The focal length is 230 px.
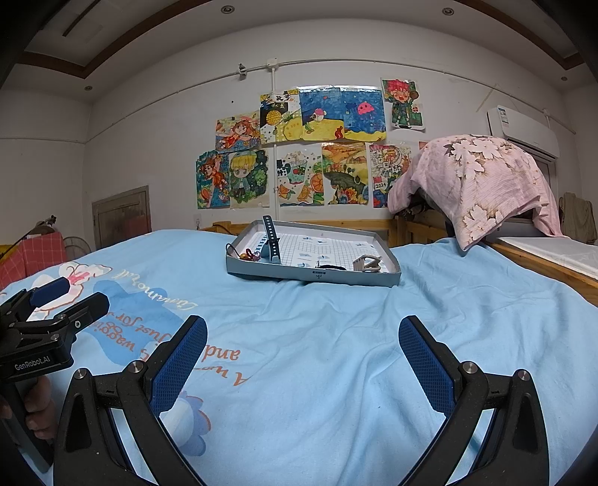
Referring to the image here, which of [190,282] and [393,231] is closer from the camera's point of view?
[190,282]

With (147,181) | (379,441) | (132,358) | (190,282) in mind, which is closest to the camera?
(379,441)

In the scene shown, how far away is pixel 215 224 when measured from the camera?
4.273ft

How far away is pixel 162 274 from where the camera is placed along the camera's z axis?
0.38 meters

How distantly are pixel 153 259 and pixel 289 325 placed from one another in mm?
312

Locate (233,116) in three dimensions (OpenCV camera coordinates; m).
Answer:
(-0.427, -0.865, 1.229)

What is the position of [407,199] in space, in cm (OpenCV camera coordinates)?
(46.7, -23.0, 90.5)

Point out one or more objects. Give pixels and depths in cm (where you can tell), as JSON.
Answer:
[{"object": "shallow grey tray", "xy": [314, 277], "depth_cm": 42.4}, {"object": "blue band", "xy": [272, 239]}, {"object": "blue bedspread", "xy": [336, 337], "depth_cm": 26.3}]

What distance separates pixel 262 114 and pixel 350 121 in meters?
0.53

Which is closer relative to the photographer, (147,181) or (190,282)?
(190,282)

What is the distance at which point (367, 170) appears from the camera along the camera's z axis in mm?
1206

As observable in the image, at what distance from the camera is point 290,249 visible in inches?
21.23

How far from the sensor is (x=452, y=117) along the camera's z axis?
40.89 inches

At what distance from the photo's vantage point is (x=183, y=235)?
1.723 ft

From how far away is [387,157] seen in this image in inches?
46.18

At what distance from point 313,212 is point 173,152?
107.3cm

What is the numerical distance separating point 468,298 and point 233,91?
1.61 meters

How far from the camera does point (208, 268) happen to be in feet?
1.43
